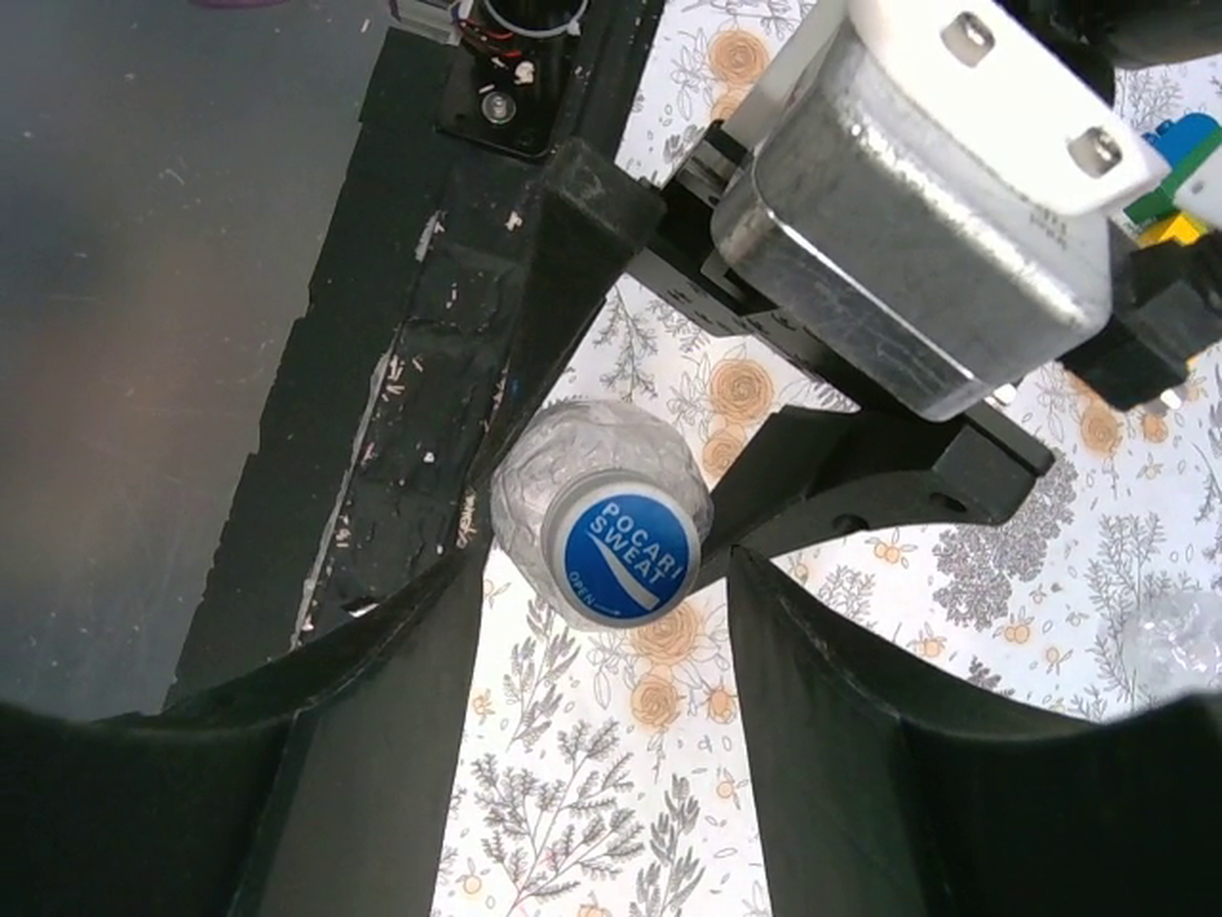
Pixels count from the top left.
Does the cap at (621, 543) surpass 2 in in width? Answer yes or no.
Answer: No
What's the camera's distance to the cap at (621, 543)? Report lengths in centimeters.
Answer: 14.7 cm
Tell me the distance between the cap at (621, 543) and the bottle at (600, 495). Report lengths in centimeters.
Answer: 1.0 cm
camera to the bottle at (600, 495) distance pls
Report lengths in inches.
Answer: 5.8 in
